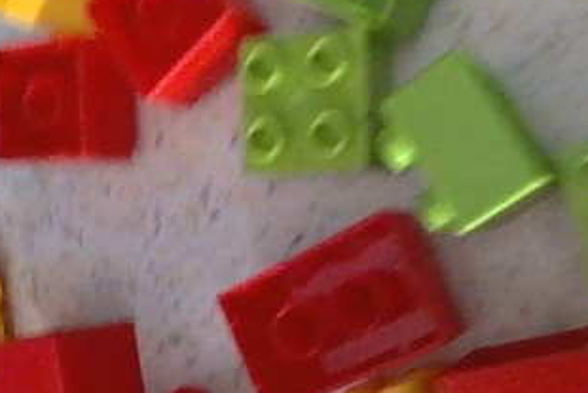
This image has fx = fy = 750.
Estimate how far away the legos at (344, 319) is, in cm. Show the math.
True span ~ 3.1 cm
Edges: (312, 248), (370, 376)
Span in pixels = sqrt((370 - 312)**2 + (376 - 248)**2) = 141 px
Distance from the camera = focal length * true span / span in pixels = 750 * 3.1 / 141 = 16.5 cm
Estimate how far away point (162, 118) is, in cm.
20.8
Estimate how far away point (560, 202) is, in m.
0.17
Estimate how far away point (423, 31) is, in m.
0.18
